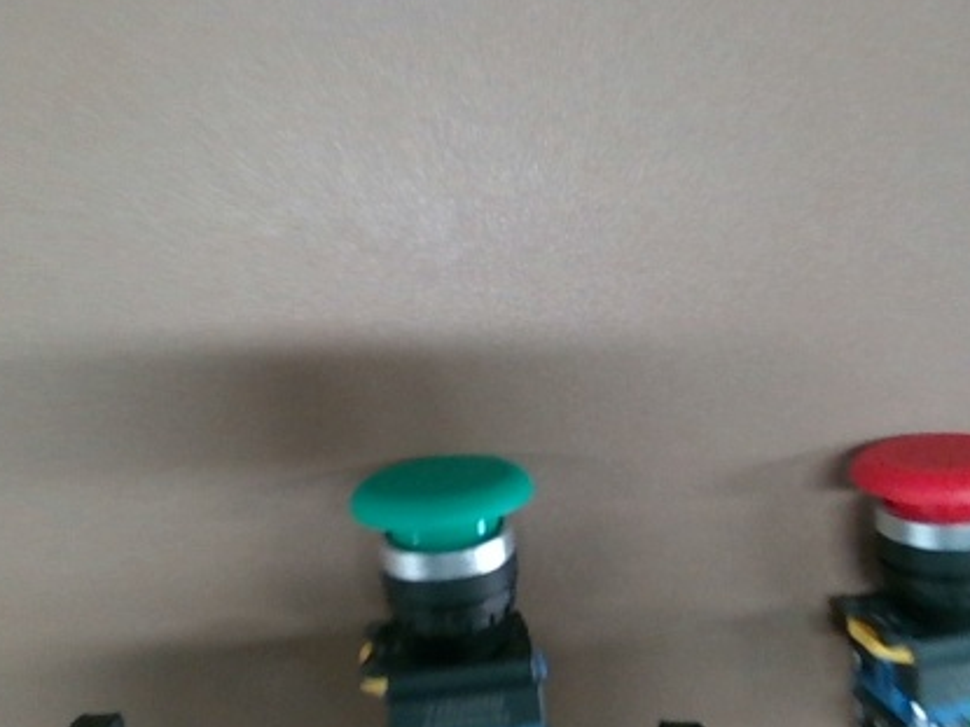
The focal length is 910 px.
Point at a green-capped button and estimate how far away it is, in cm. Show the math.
Position in the image: (445, 503)
Opposite edges: (351, 503), (524, 503)
Apparent size = 524 - 351 = 173 px
True size ≈ 3.8 cm
Distance from the camera = focal length · true size / apparent size = 910 · 3.8 / 173 = 20.0 cm
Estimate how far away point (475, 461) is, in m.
0.211
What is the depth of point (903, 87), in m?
0.209
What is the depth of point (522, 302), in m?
0.210
